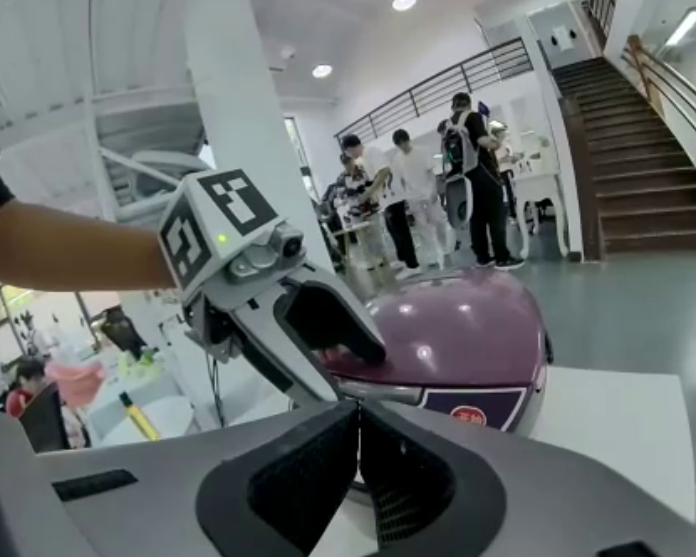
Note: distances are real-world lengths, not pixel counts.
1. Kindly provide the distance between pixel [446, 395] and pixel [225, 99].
Estimated: 1.1m.
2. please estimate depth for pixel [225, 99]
Pixel [225, 99] sits about 0.8m away.
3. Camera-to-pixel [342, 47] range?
I'd say 5.5m.
